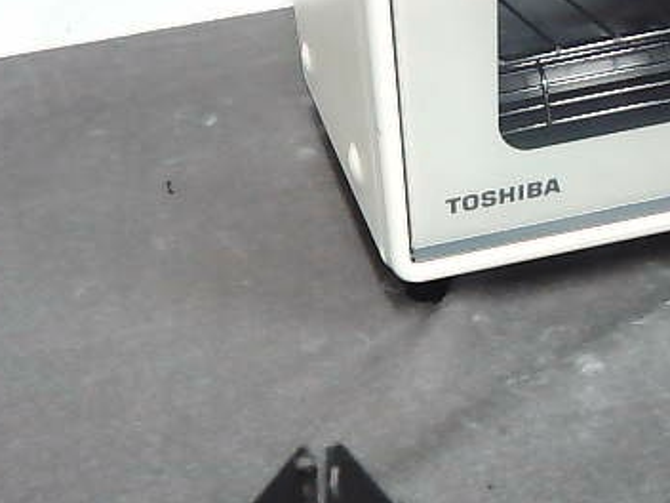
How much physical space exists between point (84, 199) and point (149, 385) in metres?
0.170

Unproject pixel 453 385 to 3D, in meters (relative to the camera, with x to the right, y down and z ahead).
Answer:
(0.042, 0.048, 0.306)

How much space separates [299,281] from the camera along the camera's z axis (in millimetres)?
374

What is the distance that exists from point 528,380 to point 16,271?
0.244 m

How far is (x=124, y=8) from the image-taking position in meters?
0.669

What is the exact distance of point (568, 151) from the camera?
0.995 ft

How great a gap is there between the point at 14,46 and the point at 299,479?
641mm

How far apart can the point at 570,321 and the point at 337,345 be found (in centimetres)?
8.9

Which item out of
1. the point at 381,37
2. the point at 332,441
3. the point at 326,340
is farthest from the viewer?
the point at 326,340

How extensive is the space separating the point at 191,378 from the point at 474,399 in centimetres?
10.7

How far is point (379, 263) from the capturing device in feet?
1.241

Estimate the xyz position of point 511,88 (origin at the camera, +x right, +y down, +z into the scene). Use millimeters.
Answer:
(58, -54, 286)

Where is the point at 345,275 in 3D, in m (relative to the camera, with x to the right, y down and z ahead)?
(0.005, 0.010, 0.373)

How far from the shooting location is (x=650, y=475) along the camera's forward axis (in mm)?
264

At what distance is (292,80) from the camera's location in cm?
56.6

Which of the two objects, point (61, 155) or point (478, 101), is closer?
point (478, 101)

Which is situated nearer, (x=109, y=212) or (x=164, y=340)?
(x=164, y=340)

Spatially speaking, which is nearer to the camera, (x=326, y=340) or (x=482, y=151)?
(x=482, y=151)

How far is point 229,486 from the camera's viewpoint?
279mm

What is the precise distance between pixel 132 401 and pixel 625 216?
195 mm

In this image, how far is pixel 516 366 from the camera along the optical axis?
311mm

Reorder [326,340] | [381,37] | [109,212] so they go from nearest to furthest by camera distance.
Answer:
[381,37]
[326,340]
[109,212]

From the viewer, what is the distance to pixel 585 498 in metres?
0.259
